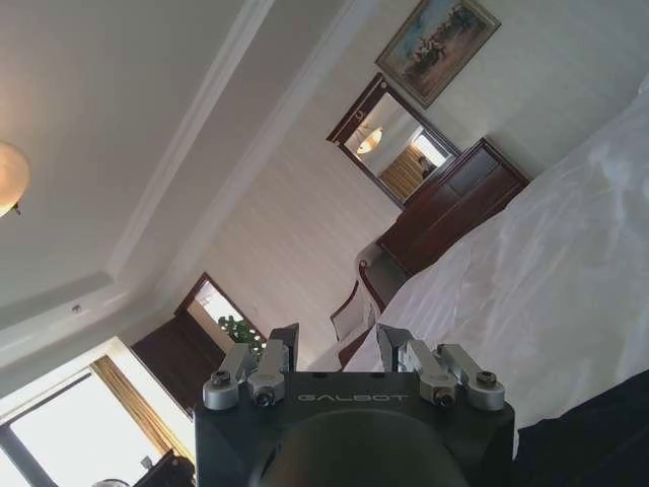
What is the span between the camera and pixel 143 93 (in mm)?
2544

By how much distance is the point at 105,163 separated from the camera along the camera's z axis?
2794 mm

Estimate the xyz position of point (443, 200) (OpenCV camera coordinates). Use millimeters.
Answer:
(940, -350, 3032)

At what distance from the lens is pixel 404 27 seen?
320.7 cm

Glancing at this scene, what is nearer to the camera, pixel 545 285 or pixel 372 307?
pixel 545 285

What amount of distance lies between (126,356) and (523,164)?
185.70 inches

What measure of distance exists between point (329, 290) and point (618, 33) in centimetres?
308.6

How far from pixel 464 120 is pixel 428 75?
47.1 centimetres

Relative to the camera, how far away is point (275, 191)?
412.4 centimetres

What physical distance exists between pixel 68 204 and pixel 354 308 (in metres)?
2.595

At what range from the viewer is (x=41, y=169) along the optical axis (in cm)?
239.6

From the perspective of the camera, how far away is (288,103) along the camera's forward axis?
3.753 meters

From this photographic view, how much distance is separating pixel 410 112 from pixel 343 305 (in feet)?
6.423

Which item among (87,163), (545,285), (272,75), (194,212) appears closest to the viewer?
(545,285)

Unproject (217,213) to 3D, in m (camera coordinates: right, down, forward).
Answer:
(-1.149, -0.365, 4.442)

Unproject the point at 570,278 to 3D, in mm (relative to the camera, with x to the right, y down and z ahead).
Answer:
(347, 45, 548)

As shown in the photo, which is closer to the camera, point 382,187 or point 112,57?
point 112,57

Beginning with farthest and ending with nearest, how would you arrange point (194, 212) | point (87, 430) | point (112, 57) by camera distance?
point (87, 430), point (194, 212), point (112, 57)

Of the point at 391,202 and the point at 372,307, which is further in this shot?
the point at 391,202

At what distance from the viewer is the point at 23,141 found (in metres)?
2.158

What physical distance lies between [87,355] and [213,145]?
113.65 inches

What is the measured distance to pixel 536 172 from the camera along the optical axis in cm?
306.7

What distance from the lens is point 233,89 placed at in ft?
9.970
